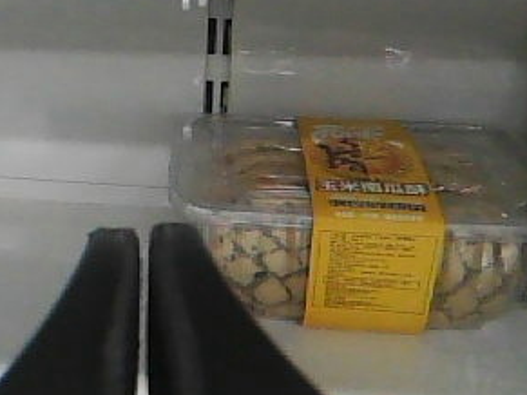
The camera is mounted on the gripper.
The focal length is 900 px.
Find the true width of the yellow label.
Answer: 7.4 centimeters
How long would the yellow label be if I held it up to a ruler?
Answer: 14.3 centimeters
